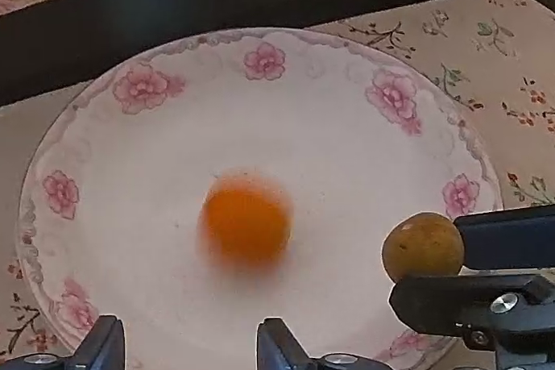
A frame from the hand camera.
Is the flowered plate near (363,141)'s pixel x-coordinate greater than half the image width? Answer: yes
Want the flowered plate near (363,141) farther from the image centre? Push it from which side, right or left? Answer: left
